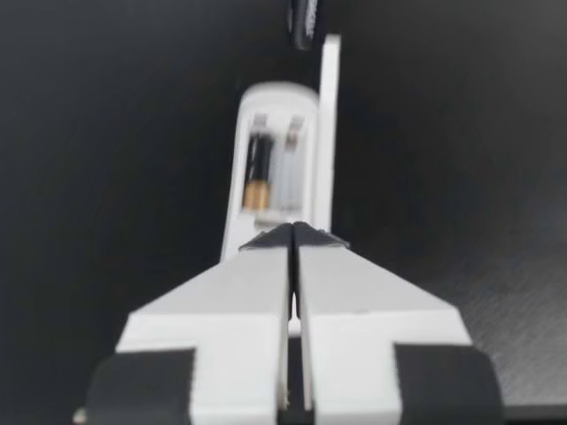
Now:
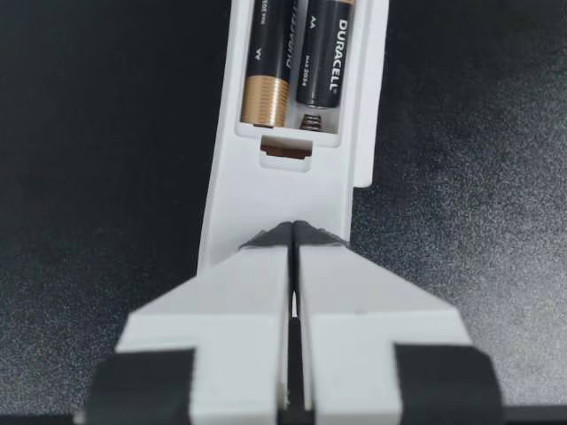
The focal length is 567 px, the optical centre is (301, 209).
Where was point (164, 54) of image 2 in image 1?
[192, 177]
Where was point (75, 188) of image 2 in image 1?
[130, 261]
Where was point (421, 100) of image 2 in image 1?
[358, 199]
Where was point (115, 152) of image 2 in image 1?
[158, 238]
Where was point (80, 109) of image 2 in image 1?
[136, 211]
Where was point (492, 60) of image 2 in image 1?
[402, 174]
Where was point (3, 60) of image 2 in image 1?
[89, 183]
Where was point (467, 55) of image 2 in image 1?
[386, 171]
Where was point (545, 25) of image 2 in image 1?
[434, 152]
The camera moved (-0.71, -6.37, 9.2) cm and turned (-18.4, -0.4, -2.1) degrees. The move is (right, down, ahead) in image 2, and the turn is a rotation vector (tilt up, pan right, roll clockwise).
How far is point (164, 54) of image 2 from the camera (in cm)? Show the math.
Match in image 1: (192, 177)
Lens distortion: small
With the camera's turn undone = (192, 177) rotated by (18.4, 0.4, 2.1) degrees = (193, -20)
Parallax in y = -20 - 54 = -74 px
Pixels from centre = -20 - 209 = -229 px
Depth = (focal length × move down - pixels from centre × move ahead) / parallax = (567 × (-6.37) - (-229) × 9.2) / (-74) = (-3611.79 - (-2106.8)) / (-74) = -1504.99 / (-74) = 20.3 cm
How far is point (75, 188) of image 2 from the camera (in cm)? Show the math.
Match in image 1: (130, 261)
Lens distortion: small
With the camera's turn undone = (130, 261) rotated by (18.4, 0.4, 2.1) degrees = (132, 70)
Parallax in y = 70 - 188 = -118 px
Pixels from centre = 70 - 209 = -139 px
Depth = (focal length × move down - pixels from centre × move ahead) / parallax = (567 × (-6.37) - (-139) × 9.2) / (-118) = (-3611.79 - (-1278.8)) / (-118) = -2332.99 / (-118) = 19.8 cm
